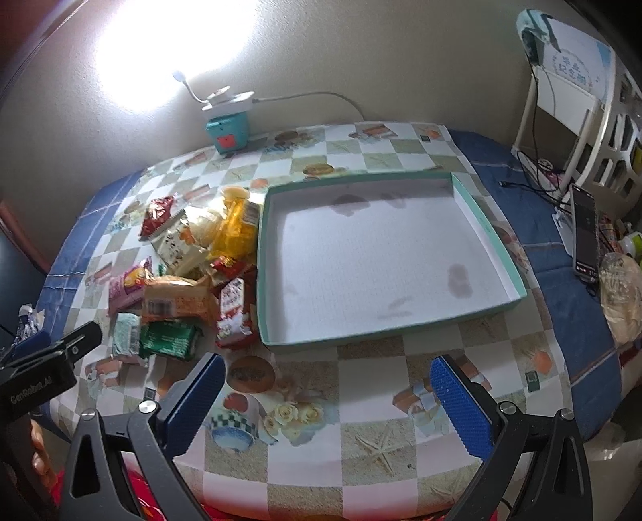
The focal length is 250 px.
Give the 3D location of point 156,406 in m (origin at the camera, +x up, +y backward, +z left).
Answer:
(-0.042, -0.061, 0.057)

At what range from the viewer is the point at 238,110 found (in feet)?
1.308

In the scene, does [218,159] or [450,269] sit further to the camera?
[218,159]

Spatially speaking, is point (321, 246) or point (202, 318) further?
point (321, 246)

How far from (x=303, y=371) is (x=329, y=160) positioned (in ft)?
1.193

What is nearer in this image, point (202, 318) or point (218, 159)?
point (202, 318)

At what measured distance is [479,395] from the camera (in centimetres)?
6.8

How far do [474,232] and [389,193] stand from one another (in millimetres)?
140

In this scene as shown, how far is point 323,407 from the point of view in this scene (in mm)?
206

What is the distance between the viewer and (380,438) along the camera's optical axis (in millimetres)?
185

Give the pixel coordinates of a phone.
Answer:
[584, 232]

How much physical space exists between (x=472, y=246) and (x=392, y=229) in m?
0.116

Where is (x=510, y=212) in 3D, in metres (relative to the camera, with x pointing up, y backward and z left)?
(0.121, -0.324, -0.319)

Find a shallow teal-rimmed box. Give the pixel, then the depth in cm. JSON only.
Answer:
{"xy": [374, 257], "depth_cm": 28.9}

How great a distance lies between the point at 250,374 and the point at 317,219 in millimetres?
215

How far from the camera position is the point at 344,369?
0.742ft

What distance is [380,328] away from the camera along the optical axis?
24.4 centimetres

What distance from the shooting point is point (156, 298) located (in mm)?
227

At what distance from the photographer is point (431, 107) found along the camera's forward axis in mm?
448
